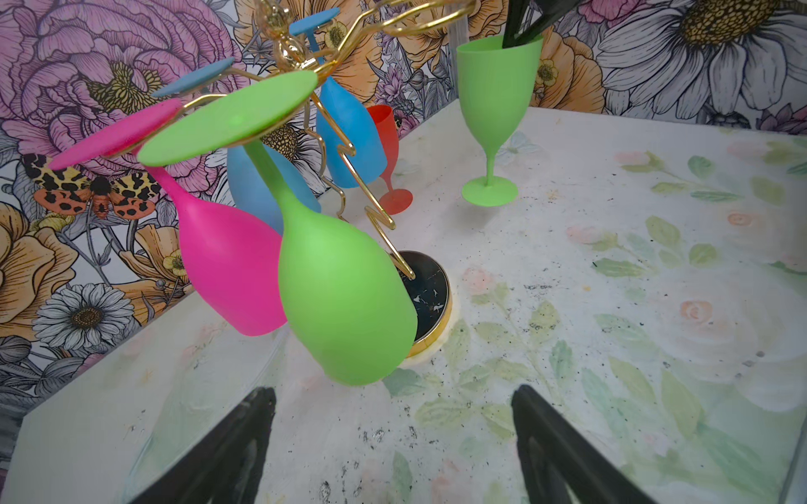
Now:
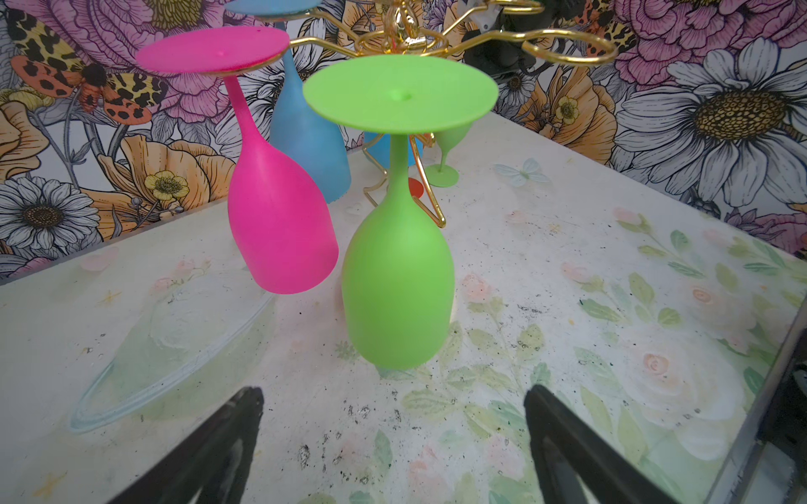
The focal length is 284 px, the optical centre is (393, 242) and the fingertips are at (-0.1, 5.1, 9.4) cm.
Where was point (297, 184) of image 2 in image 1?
[237, 228]
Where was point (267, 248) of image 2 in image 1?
[227, 295]
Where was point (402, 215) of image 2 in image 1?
[298, 228]
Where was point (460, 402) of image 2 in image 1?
[476, 404]
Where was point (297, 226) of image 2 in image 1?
[247, 266]
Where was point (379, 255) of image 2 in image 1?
[296, 273]
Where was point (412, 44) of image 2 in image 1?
[305, 68]
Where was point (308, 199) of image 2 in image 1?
[252, 238]
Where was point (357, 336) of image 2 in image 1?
[322, 359]
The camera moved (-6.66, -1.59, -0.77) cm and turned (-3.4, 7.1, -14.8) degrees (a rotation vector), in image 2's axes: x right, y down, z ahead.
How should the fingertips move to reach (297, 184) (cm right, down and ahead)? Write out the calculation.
Same point in image 1: (237, 228)
Lens distortion: small
Without the rotation = (237, 228) rotated by (3.4, -7.1, 14.8) degrees = (198, 162)
Shift in x = 198 - 297 = -99 px
Pixels from centre = 198 - 393 = -195 px
Depth = (focal length * move right - pixels from centre * move ahead) / shift = (284 * (-6.66) - (-195) * (-0.77)) / (-99) = (-1891.44 - 150.15) / (-99) = -2041.59 / (-99) = 20.6 cm
Right of the camera ≈ -6.9 cm
Down from the camera ≈ -4.0 cm
Offset = (right, down, depth) - fingertips = (-6.9, -4.0, 20.6) - (-0.1, 5.1, 9.4) = (-6.8, -9.1, 11.2) cm
Is that point where the fingertips would close? no
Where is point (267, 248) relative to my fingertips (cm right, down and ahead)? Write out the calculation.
Same point in image 1: (227, 295)
Lens distortion: small
Without the rotation = (227, 295) rotated by (3.4, -7.1, 14.8) degrees = (170, 229)
Shift in x = 170 - 267 = -97 px
Pixels from centre = 170 - 393 = -223 px
Depth = (focal length * move right - pixels from centre * move ahead) / shift = (284 * (-6.66) - (-223) * (-0.77)) / (-97) = (-1891.44 - 171.71) / (-97) = -2063.15 / (-97) = 21.3 cm
Right of the camera = (x - centre x) * depth / focal length = (267 - 393) * 21.3 / 284 = -9.5 cm
Down from the camera = (y - centre y) * depth / focal length = (248 - 242) * 21.3 / 284 = 0.5 cm
Offset = (right, down, depth) - fingertips = (-9.5, 0.5, 21.3) - (-0.1, 5.1, 9.4) = (-9.4, -4.6, 11.9) cm
Is that point where the fingertips would close? no
